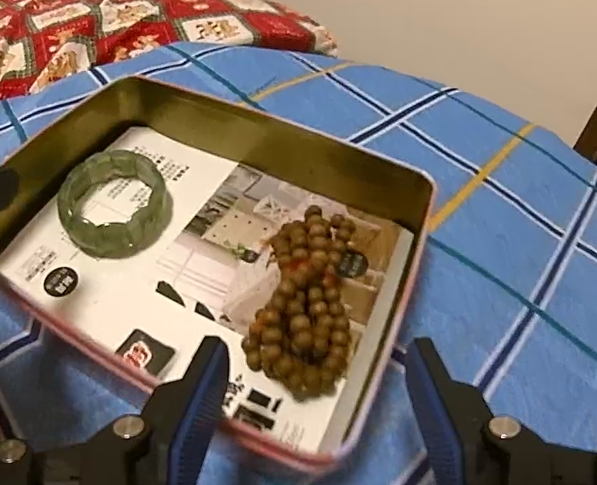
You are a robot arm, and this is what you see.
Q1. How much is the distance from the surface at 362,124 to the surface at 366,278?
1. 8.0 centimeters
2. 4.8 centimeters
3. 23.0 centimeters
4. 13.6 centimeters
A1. 4.

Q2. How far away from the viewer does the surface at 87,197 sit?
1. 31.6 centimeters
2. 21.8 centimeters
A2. 2.

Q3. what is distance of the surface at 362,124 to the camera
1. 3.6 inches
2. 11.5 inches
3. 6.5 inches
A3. 2.

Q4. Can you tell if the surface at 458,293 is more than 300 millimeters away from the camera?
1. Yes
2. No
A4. 2.

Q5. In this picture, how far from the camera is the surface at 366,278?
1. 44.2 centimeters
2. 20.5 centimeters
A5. 2.

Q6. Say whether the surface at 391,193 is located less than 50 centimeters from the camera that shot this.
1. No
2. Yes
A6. 2.

